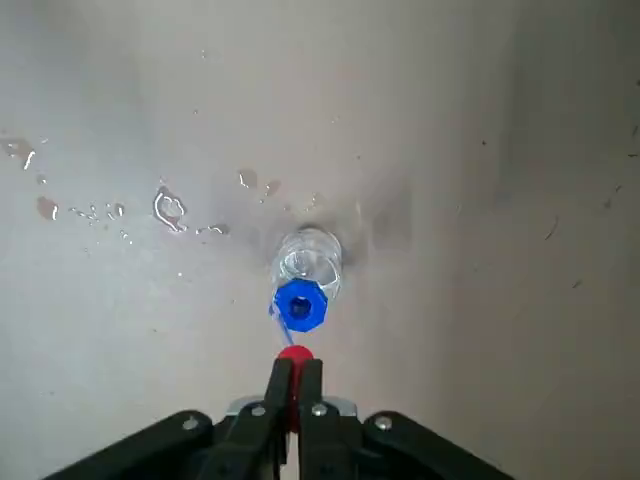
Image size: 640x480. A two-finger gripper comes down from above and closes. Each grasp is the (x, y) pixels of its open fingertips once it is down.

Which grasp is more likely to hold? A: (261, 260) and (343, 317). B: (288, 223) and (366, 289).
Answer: A

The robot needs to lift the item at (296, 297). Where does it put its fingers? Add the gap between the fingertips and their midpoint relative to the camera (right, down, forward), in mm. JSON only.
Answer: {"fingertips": [[263, 271], [344, 294]], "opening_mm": 61, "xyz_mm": [-12, 30, 279]}

